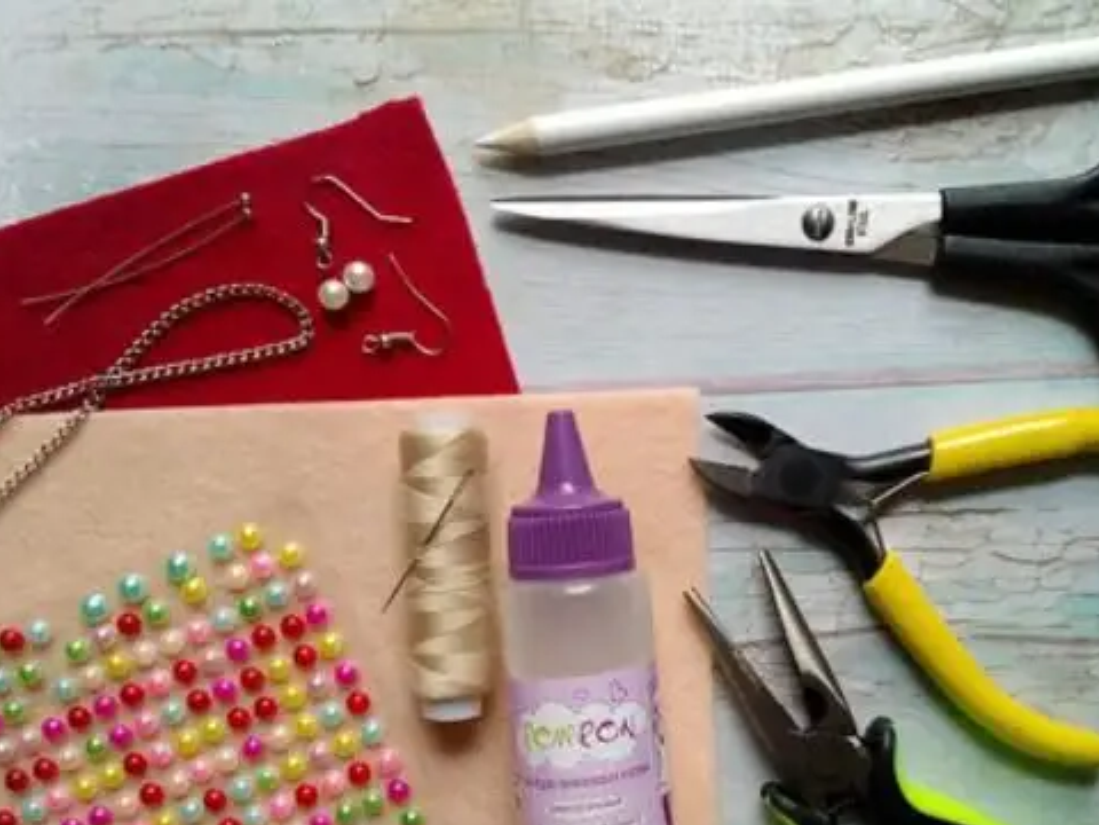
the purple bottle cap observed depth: 57.2 cm
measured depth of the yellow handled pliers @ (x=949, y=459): 58.9 cm
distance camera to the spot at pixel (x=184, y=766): 60.4 cm
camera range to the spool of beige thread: 58.5 cm
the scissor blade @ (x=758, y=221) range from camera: 59.1 cm
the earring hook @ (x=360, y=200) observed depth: 60.4 cm
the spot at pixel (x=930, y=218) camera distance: 59.1 cm
